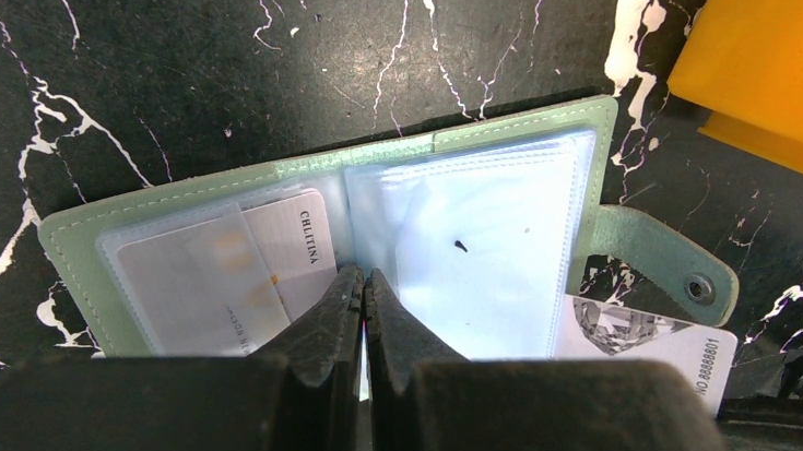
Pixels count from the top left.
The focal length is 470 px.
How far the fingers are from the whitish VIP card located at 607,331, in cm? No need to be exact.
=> 8
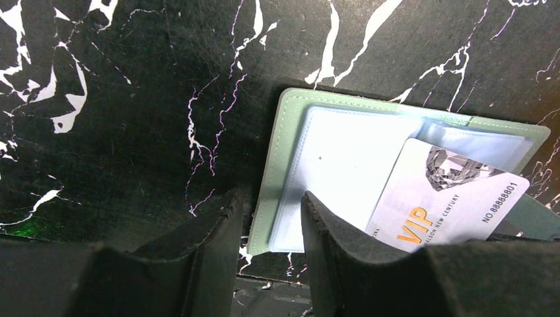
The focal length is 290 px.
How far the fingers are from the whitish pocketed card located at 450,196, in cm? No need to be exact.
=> 9
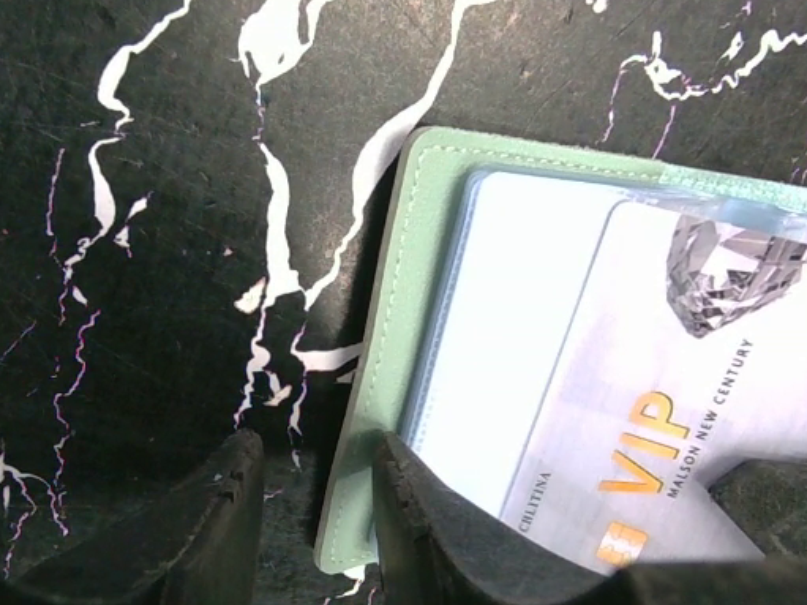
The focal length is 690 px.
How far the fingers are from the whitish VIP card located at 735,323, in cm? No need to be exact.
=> 9
